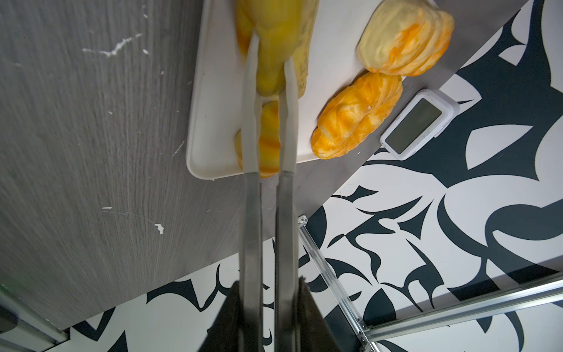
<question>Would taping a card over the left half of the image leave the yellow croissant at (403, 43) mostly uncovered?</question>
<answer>yes</answer>
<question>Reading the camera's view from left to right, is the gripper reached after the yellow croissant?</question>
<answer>no</answer>
